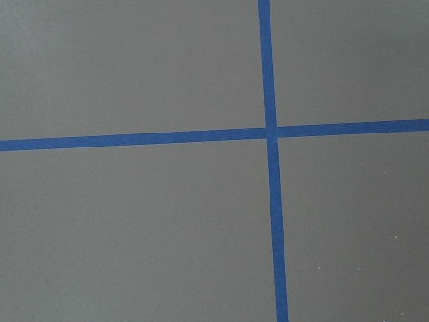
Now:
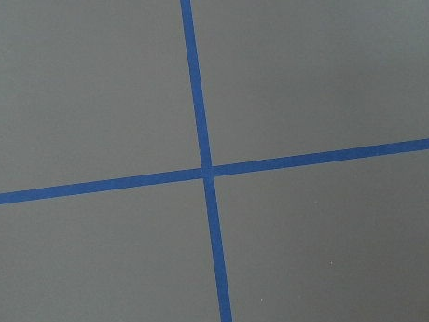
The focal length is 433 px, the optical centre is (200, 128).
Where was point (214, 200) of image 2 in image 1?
[277, 162]
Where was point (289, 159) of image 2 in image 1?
[360, 125]
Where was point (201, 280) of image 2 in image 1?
[257, 242]
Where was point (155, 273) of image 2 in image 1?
[210, 231]
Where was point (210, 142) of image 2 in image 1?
[277, 101]
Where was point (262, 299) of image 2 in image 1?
[319, 266]
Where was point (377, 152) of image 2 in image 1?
out of view
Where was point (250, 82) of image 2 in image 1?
[325, 40]
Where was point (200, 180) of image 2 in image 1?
[264, 140]
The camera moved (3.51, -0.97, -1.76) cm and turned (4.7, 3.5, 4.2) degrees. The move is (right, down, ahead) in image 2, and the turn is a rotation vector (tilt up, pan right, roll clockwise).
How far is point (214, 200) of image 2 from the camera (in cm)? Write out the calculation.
Same point in image 1: (277, 162)
Lens distortion: small
Corrected for the turn = (277, 162) rotated by (-4.7, -3.5, -4.2) degrees = (254, 193)
Disparity in x = 254 - 214 = 40 px
Pixels from centre = 254 - 200 = 54 px
Depth = (focal length · move right - pixels from centre · move ahead) / disparity = (433 · 3.51 - 54 · (-1.76)) / 40 = (1519.83 - (-95.04)) / 40 = 1614.87 / 40 = 40.4 cm
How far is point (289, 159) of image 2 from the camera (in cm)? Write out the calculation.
Same point in image 1: (360, 125)
Lens distortion: small
Corrected for the turn = (360, 125) rotated by (-4.7, -3.5, -4.2) degrees = (331, 150)
Disparity in x = 331 - 289 = 42 px
Pixels from centre = 331 - 200 = 131 px
Depth = (focal length · move right - pixels from centre · move ahead) / disparity = (433 · 3.51 - 131 · (-1.76)) / 42 = (1519.83 - (-230.56)) / 42 = 1750.39 / 42 = 41.7 cm
